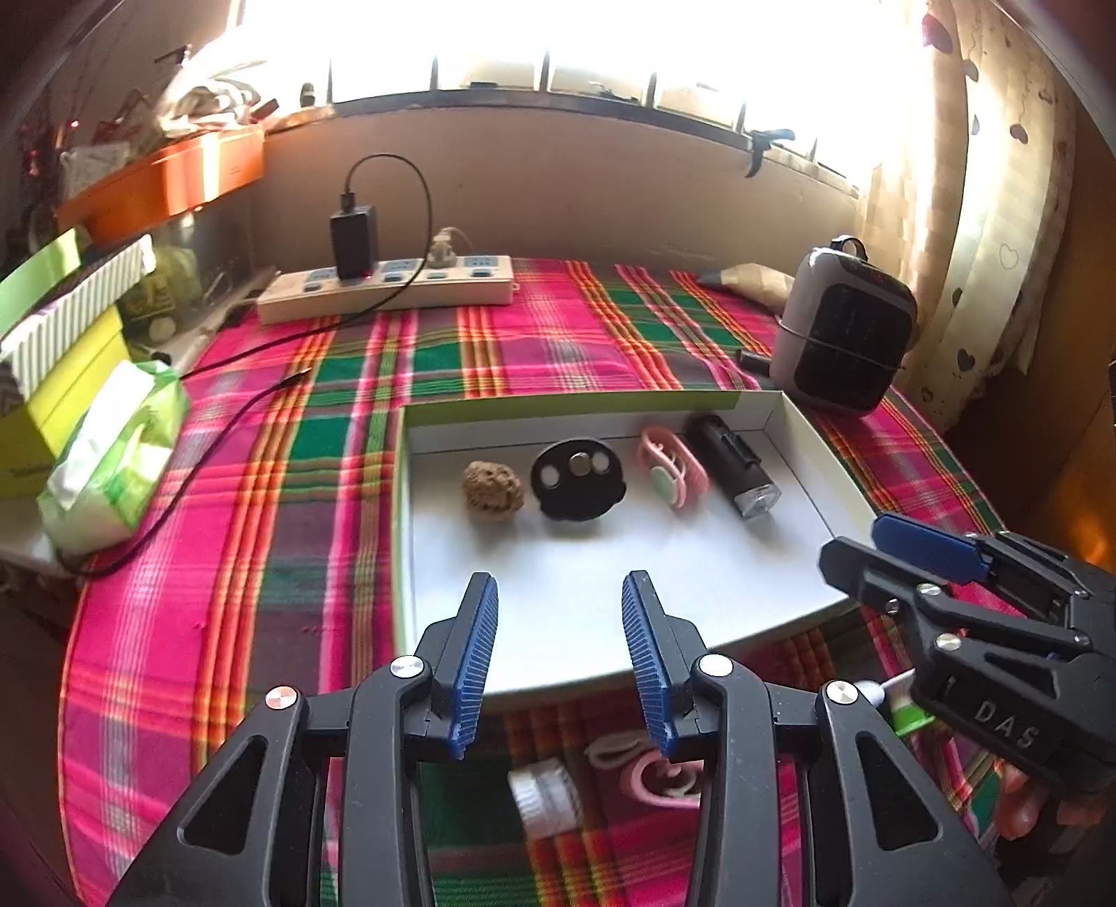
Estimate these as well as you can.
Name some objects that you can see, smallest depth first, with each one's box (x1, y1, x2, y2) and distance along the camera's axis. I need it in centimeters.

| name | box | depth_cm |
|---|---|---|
| white plastic cap | [508, 758, 582, 839] | 10.7 |
| pink plastic clip | [619, 749, 704, 809] | 12.4 |
| white shallow box | [393, 391, 875, 695] | 20.1 |
| black flashlight | [684, 414, 781, 519] | 22.9 |
| pink plastic clip | [637, 426, 709, 509] | 23.5 |
| gray portable speaker | [770, 236, 917, 414] | 26.1 |
| black power adapter | [330, 191, 379, 280] | 31.4 |
| white power strip | [257, 255, 514, 324] | 35.9 |

